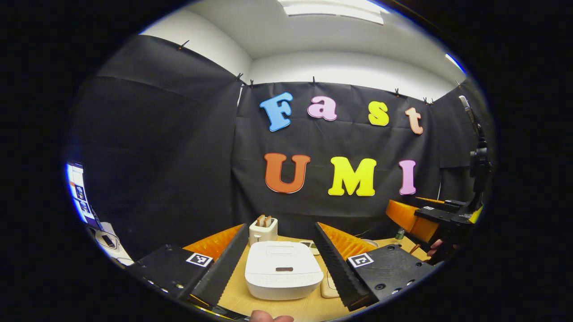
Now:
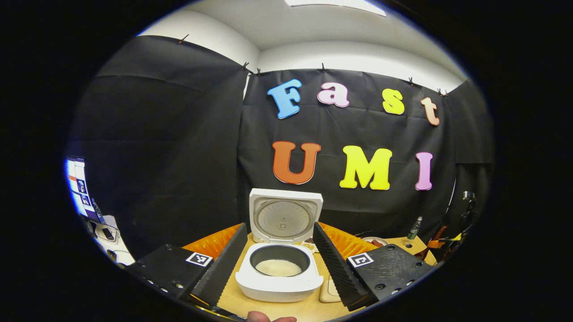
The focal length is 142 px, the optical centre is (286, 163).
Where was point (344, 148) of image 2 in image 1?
[332, 159]
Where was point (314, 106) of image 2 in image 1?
[303, 119]
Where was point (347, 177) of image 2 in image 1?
[334, 185]
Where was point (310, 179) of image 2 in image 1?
[301, 188]
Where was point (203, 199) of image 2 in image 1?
[199, 208]
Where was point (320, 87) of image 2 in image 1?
[310, 101]
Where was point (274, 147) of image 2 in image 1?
[266, 158]
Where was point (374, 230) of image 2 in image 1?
[364, 233]
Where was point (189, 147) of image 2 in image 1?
[185, 157]
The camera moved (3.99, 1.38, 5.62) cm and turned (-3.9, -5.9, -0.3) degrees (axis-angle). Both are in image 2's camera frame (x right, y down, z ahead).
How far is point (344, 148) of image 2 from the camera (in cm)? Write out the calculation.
Match in image 1: (332, 159)
Lens distortion: small
Without the rotation = (332, 159) rotated by (3.9, 5.9, 0.3) degrees = (349, 149)
Disparity in x = 349 - 344 = 5 px, too small to triangulate
Estimated depth ≈ 83.0 cm
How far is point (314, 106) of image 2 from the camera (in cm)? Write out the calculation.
Match in image 1: (303, 119)
Lens distortion: too large to triangulate
Estimated depth ≈ 87.9 cm
